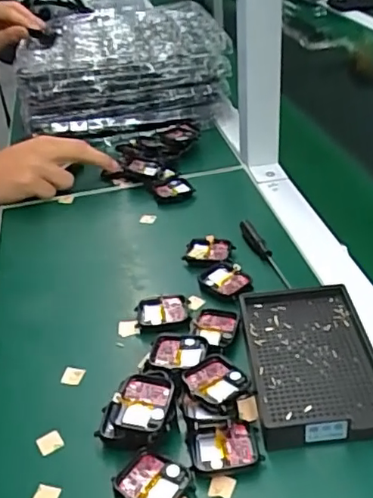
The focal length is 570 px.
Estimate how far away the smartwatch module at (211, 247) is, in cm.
56.1
